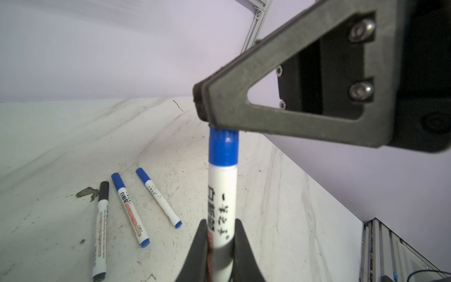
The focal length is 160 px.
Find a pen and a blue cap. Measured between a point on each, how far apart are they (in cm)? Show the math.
Pen: at (135, 220), depth ≈ 25.5 cm
Blue cap: at (223, 144), depth ≈ 6.6 cm
Gap in the image plane ≈ 18.4 cm
Depth gap = 25.5 - 6.6 = 18.9 cm
Straight-line distance = √(gap in the image plane² + depth gap²) = √(18.4² + 18.9²) = 26.4 cm
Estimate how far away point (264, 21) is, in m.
0.643
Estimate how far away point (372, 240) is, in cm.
46.5
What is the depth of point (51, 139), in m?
0.311
